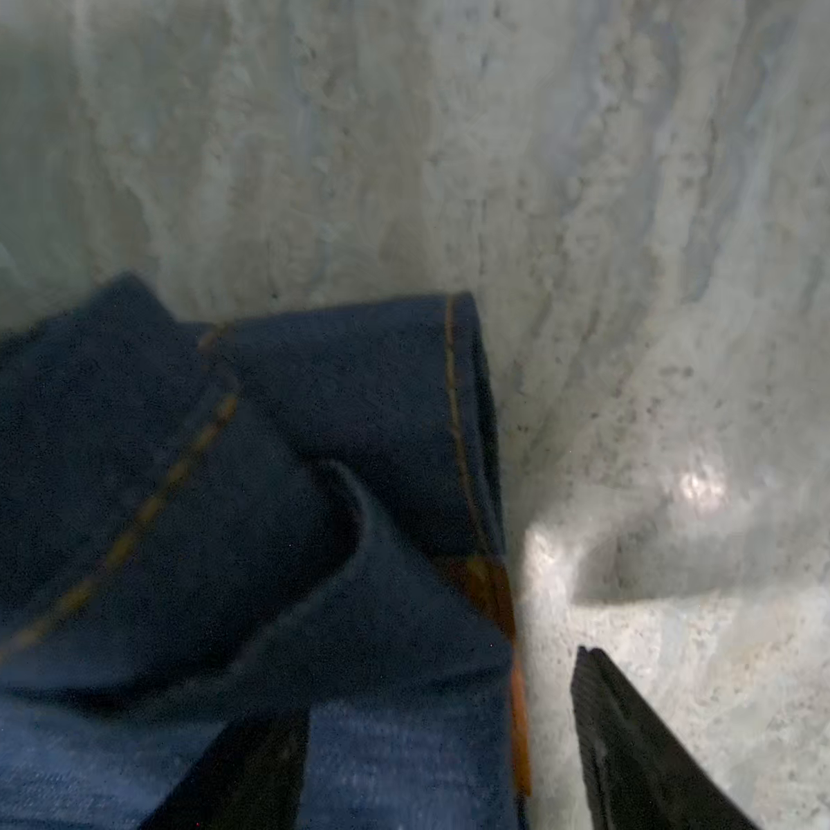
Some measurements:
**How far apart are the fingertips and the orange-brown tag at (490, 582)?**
0.022 m

